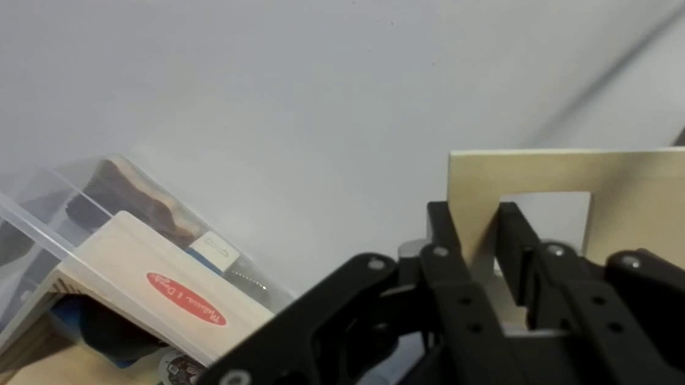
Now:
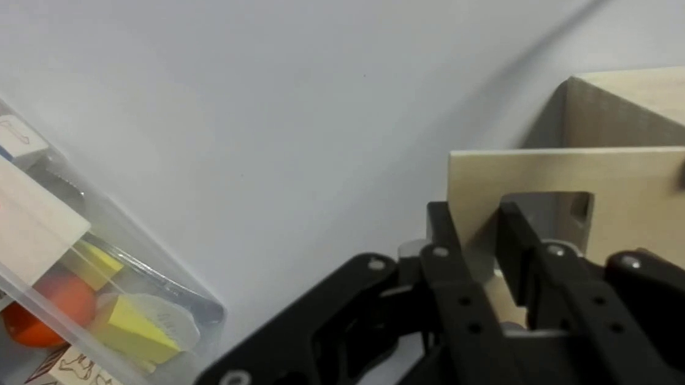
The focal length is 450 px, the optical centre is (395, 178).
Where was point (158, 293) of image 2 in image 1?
hidden
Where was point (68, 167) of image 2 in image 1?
[255, 269]
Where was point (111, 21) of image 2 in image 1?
[292, 144]
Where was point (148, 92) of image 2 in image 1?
[322, 200]
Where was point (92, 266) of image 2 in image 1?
hidden
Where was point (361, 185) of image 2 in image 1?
hidden
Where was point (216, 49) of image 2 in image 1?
[383, 158]
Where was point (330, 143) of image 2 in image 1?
hidden
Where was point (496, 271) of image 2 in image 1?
moved
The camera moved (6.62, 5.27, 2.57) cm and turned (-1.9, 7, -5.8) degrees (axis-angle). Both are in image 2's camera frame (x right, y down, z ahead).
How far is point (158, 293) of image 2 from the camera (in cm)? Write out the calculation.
Match in image 1: hidden, so can't triangulate
Estimated depth: about 33.4 cm
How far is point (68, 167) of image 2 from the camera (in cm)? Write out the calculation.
Match in image 1: (255, 269)
Lens distortion: small
With the camera's turn undone = (255, 269) rotated by (1.9, -7, 5.8) degrees = (185, 240)
Shift in x = 185 - 68 = 117 px
Pixels from centre = 185 - 395 = -210 px
Depth = (focal length * move right - pixels from centre * move ahead) / shift = (450 * 6.62 - (-210) * 2.57) / 117 = (2979 - (-539.7)) / 117 = 3518.7 / 117 = 30.1 cm
